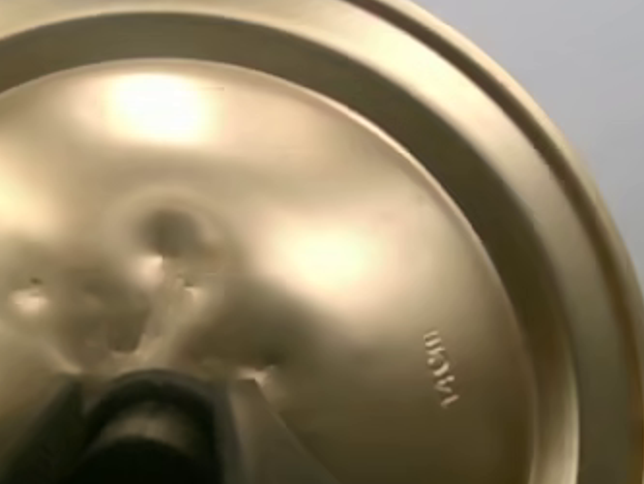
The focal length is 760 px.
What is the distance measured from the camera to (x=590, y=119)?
52.3 centimetres

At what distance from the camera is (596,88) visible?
0.522 metres

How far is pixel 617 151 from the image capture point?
1.741 ft

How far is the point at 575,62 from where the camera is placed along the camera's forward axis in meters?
0.516

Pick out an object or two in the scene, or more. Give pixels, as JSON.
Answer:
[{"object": "gold lid", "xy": [184, 242]}]

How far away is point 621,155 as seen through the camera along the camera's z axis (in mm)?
532

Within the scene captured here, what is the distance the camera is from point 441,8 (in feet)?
1.605

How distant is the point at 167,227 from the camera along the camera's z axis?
147 mm

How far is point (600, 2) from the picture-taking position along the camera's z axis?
516 millimetres
